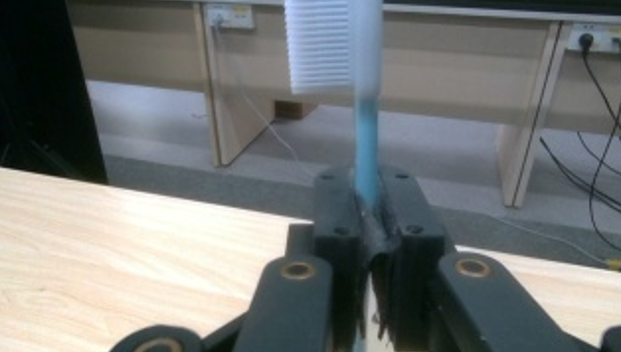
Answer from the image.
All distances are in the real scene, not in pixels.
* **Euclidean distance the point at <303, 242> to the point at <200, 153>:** 193.8 centimetres.
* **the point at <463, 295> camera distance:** 6.6 centimetres.
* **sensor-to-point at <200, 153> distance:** 195.7 centimetres.
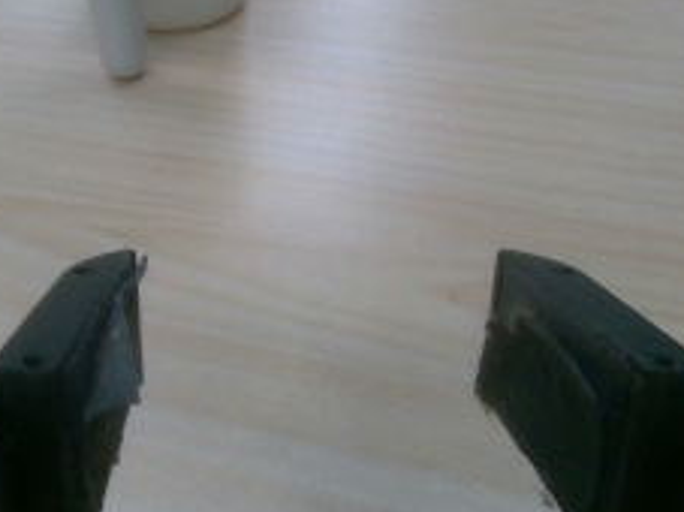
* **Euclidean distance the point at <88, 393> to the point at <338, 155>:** 15.9 centimetres.
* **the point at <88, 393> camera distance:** 7.1 centimetres.
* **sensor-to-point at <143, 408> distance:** 14.8 centimetres.
